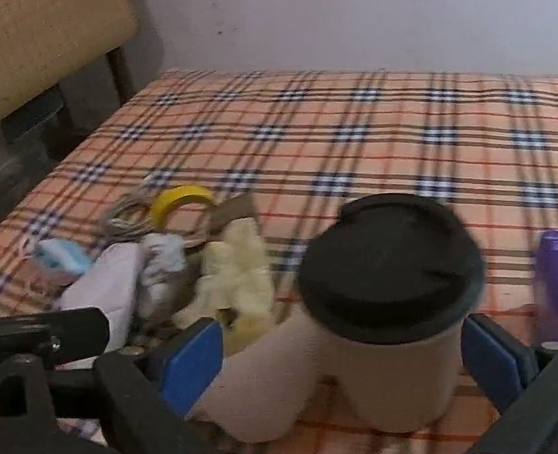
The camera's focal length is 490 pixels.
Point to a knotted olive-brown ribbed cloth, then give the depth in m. Knotted olive-brown ribbed cloth not visible.
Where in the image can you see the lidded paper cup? (393, 305)
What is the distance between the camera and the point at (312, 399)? 0.297 meters.
